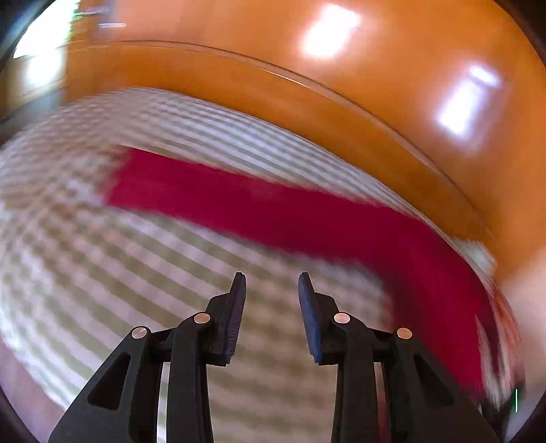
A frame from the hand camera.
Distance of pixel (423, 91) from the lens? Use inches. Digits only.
13
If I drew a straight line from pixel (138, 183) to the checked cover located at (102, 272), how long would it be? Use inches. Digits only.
5
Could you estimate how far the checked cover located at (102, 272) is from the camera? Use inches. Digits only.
5
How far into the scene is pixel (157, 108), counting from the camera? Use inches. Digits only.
12
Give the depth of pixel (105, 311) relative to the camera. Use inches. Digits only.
5
